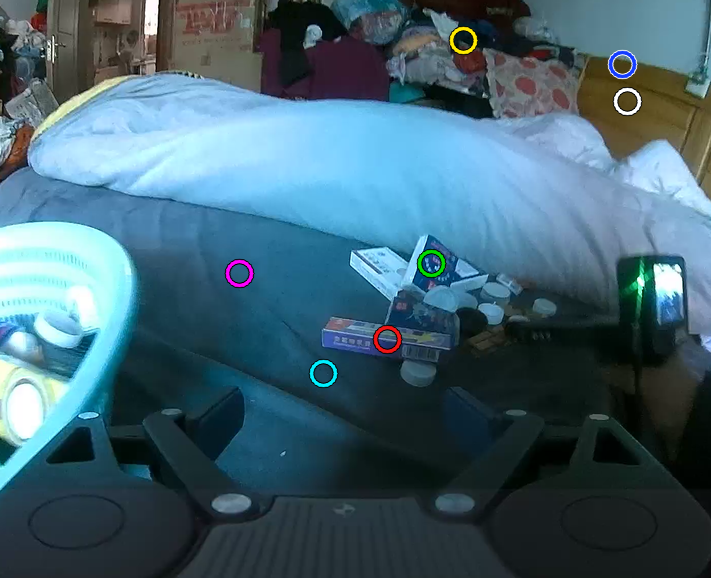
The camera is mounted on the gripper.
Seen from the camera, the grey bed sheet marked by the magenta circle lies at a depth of 439 millimeters.
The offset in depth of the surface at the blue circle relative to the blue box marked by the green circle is 587 millimeters.
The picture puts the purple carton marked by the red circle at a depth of 341 millimeters.
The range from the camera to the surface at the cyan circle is 326 millimeters.
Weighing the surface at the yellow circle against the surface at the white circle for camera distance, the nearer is the surface at the white circle.
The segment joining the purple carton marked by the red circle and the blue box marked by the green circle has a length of 129 millimeters.
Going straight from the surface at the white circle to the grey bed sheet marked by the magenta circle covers 1456 millimeters.
